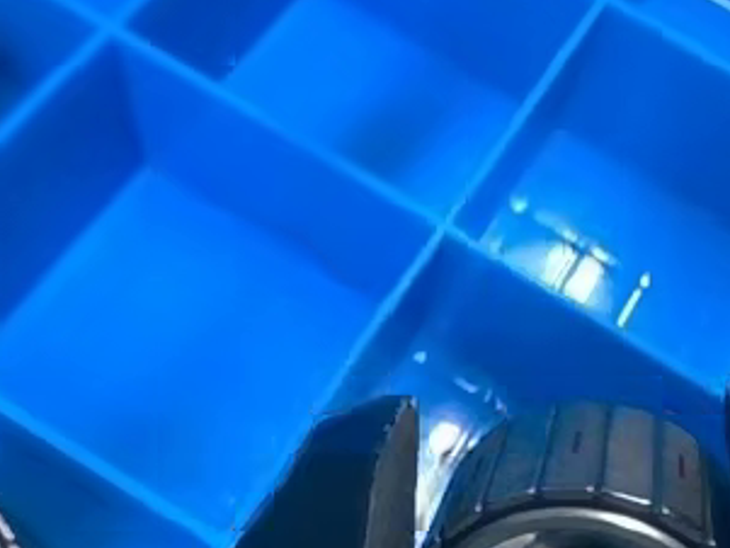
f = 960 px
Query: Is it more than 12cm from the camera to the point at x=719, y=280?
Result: Yes.
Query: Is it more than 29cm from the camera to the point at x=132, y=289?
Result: No.
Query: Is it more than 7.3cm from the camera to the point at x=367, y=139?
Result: Yes.
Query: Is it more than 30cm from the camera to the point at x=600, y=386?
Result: No.
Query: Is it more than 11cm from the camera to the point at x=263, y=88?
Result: Yes.
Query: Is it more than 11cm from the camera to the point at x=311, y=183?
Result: Yes.
